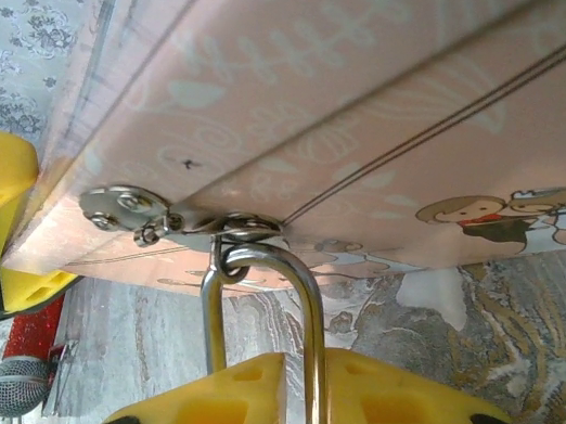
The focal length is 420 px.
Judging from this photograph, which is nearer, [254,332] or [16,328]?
[254,332]

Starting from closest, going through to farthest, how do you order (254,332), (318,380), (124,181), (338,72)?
(338,72) → (124,181) → (318,380) → (254,332)

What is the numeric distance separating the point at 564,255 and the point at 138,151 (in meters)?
0.08

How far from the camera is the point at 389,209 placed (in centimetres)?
7.0

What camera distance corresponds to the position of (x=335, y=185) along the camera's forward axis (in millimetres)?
63

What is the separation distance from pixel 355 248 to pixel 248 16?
0.215 ft

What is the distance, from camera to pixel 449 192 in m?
0.06

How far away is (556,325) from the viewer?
0.266 feet

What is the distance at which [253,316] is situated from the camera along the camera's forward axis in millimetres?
168

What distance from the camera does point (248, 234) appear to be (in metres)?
0.08

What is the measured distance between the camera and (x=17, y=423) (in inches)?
19.18

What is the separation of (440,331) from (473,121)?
0.07 meters

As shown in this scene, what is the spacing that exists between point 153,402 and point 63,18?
0.61 m

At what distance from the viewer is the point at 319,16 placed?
3.5 centimetres

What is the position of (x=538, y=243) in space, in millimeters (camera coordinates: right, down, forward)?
(50, 6, 81)

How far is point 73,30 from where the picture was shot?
1.821 feet

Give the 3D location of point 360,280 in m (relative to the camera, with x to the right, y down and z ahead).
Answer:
(0.023, 0.021, 0.127)

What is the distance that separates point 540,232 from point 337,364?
4.5 cm

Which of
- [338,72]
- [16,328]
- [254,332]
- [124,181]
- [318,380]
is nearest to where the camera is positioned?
[338,72]

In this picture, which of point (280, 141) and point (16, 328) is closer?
point (280, 141)

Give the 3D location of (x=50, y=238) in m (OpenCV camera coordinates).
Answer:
(-0.055, 0.006, 0.102)

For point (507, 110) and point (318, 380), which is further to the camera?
point (318, 380)

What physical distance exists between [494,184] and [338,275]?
6.8 cm
